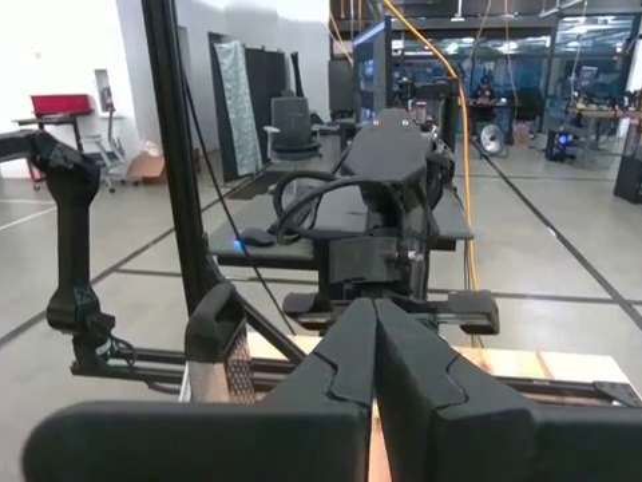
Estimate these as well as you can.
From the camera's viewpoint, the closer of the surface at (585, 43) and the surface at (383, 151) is the surface at (383, 151).
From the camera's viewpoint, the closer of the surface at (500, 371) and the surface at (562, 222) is the surface at (500, 371).
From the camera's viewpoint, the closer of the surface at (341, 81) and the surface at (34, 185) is the surface at (341, 81).
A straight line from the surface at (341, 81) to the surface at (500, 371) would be 3.3 metres long.
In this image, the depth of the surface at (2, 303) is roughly 2.9 metres.
